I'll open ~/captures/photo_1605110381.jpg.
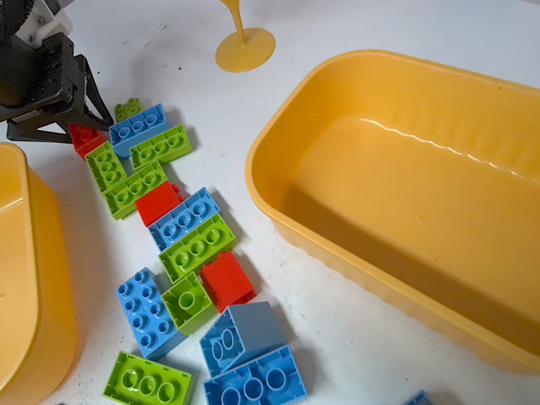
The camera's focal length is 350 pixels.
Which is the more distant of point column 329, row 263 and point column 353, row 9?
Point column 353, row 9
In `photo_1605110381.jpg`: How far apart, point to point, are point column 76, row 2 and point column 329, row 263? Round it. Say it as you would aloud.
Sixty-two centimetres
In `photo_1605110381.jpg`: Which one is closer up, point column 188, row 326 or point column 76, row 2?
Point column 188, row 326
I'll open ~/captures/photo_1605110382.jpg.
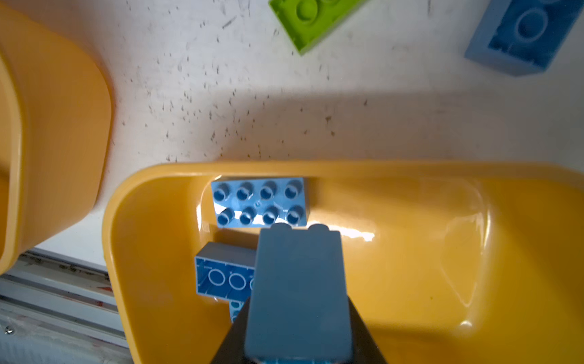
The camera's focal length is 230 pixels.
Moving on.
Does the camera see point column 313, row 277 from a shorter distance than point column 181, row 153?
Yes
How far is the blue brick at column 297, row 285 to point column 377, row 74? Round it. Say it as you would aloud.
Twelve centimetres
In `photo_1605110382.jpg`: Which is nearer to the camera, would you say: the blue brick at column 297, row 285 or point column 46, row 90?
The blue brick at column 297, row 285
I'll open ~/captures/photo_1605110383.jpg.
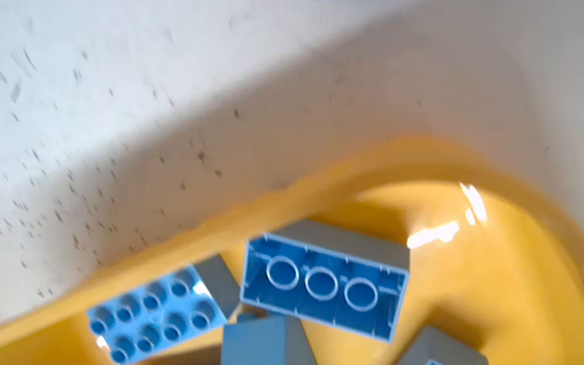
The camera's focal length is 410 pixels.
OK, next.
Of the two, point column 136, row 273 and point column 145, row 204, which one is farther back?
Point column 145, row 204
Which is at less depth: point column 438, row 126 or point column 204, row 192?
Point column 438, row 126
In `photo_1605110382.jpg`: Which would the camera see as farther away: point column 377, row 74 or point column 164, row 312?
Point column 164, row 312
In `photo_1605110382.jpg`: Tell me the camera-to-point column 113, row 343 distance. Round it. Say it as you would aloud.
Twenty-five centimetres
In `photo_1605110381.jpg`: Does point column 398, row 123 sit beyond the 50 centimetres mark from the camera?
No
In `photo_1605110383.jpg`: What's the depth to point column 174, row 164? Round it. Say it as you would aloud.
Nineteen centimetres
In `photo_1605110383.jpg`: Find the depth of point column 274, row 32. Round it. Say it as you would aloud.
Sixteen centimetres
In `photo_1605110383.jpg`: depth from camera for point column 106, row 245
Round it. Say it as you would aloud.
Twenty-two centimetres
